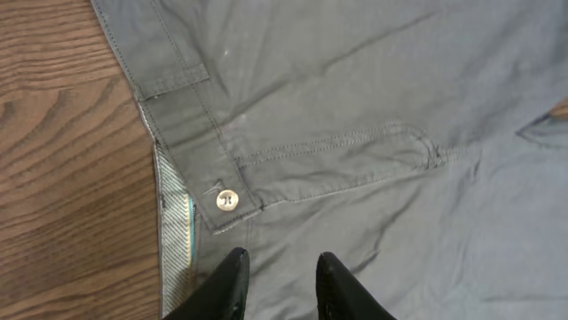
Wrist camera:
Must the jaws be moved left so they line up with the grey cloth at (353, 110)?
no
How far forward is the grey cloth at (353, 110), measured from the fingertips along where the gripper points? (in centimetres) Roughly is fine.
17 centimetres
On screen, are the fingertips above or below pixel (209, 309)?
above
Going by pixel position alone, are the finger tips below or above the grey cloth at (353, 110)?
below
